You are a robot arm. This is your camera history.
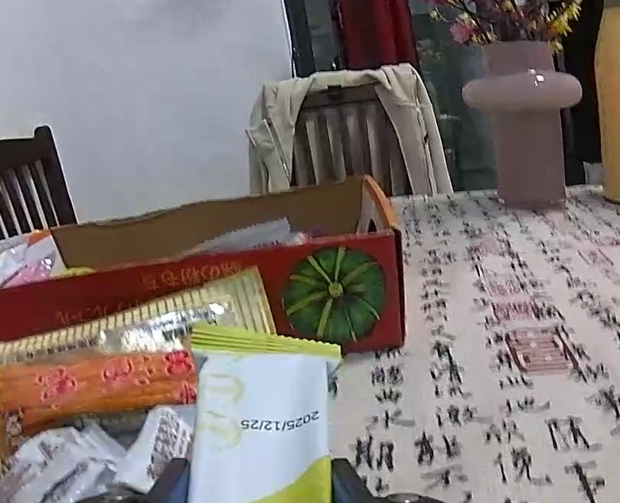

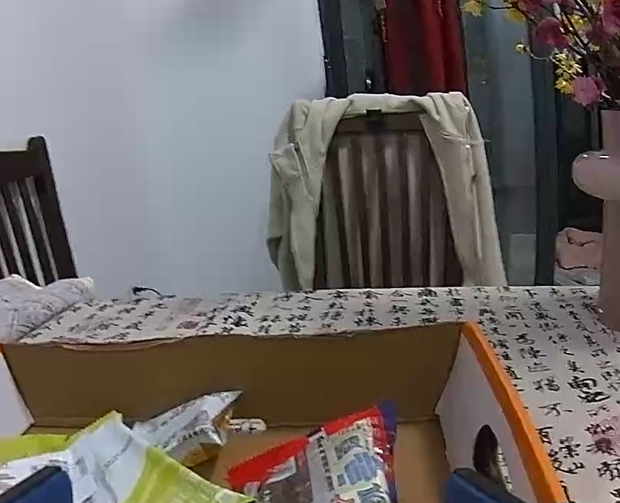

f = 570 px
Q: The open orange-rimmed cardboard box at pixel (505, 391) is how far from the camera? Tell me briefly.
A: 25.0 cm.
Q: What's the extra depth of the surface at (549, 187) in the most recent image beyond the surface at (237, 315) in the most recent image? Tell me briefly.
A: 132.3 cm, approximately.
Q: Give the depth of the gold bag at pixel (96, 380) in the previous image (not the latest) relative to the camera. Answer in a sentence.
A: The depth is 26.2 cm.
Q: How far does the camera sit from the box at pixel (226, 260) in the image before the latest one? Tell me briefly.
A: Roughly 31.0 cm from the viewpoint.
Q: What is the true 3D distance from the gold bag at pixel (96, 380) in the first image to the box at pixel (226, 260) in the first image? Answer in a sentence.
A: I'd say 9.6 cm.
